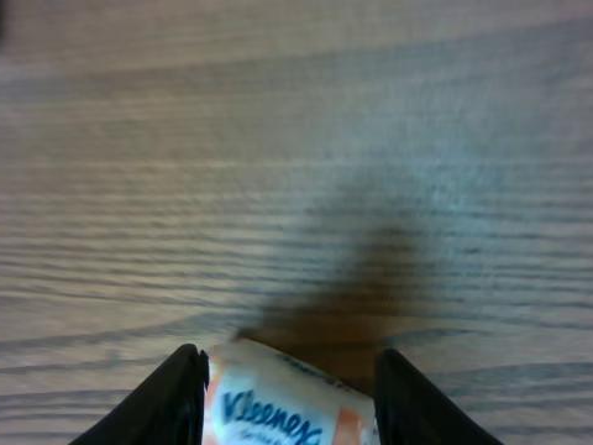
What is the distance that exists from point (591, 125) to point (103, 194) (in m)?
0.172

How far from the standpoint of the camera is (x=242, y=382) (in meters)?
0.111

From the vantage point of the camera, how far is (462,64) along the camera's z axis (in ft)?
0.435

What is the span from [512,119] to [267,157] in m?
0.082

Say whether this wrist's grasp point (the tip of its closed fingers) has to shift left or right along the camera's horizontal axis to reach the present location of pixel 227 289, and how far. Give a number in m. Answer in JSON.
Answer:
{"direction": "left", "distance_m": 0.025}

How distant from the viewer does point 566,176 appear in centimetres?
12.3

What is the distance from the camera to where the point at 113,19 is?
0.162 meters

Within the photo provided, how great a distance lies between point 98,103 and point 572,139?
171 mm

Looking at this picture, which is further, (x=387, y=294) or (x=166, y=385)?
(x=387, y=294)

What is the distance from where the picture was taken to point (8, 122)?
16.9cm

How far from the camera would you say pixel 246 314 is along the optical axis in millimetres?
141

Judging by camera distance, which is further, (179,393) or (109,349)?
(109,349)

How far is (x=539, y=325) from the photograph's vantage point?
0.122 meters

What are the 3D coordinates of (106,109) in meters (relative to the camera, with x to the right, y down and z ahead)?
(-0.075, -0.045, 0.159)

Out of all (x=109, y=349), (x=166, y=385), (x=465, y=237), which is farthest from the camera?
(x=109, y=349)

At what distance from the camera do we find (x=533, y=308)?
0.402ft

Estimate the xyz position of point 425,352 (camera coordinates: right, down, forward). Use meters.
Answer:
(0.041, 0.042, 0.128)

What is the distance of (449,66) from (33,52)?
0.168 metres

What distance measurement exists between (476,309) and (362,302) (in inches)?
1.40

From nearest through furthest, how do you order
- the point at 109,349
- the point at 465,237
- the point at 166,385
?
1. the point at 166,385
2. the point at 465,237
3. the point at 109,349

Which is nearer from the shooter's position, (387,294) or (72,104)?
(387,294)

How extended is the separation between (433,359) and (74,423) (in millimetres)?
134

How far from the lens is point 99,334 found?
5.99 inches

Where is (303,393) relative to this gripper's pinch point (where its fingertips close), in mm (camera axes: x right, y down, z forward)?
(1, 13, 17)

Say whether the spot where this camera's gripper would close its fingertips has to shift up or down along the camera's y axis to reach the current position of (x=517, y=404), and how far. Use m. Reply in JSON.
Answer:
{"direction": "down", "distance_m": 0.021}

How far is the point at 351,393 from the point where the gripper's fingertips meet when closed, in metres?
0.035

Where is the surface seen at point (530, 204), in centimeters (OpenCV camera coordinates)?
(7.4, -0.6, 12.5)
